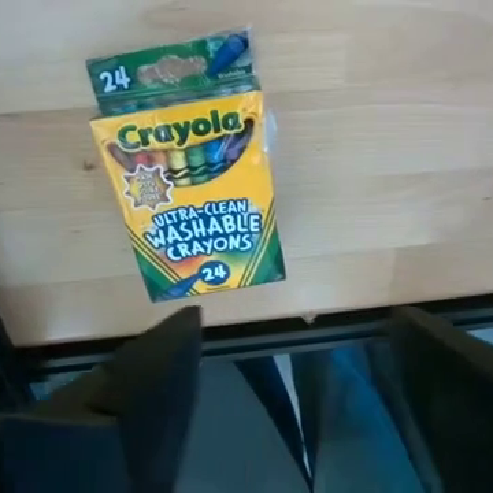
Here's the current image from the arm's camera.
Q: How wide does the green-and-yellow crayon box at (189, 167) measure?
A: approximately 6.8 cm
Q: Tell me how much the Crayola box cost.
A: Can't tell from the photo.
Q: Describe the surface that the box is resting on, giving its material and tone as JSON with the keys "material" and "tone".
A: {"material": "wood", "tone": "light"}
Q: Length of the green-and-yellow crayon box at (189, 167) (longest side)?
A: approximately 11.6 cm
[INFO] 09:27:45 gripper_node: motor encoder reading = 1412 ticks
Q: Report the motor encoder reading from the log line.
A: 1412 ticks
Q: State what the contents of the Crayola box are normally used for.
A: Drawing and colouring.
